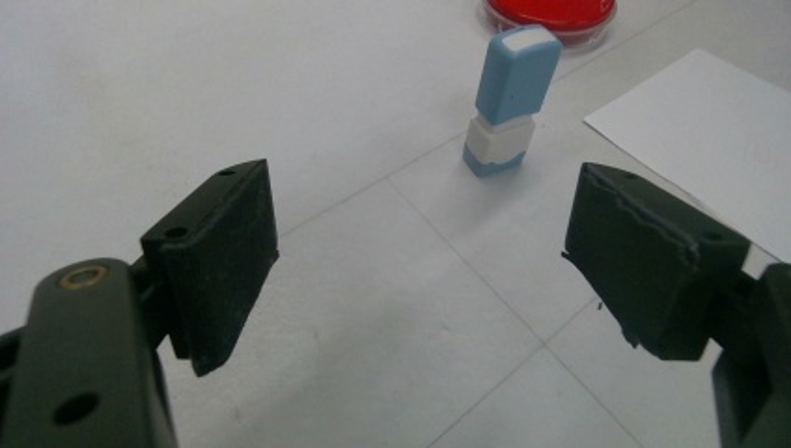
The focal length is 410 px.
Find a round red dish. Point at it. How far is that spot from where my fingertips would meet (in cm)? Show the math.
Where the fingertips would meet: at (413, 206), depth ≈ 10.8 cm
Round red dish: at (575, 19), depth ≈ 22.4 cm
Forward = object depth − fingertip depth = 22.4 − 10.8 = 11.6 cm
Right of the fingertips ≈ 9.6 cm
Down from the fingertips ≈ -11.0 cm
Distance = √(forward² + right² + down²) = √(11.6² + 9.6² + (-11.0)²) = 18.6 cm
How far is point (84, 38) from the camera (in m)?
0.231
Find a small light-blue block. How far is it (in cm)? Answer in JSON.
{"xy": [523, 53], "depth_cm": 13.2}
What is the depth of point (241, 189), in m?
0.089
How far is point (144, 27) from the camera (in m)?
0.238
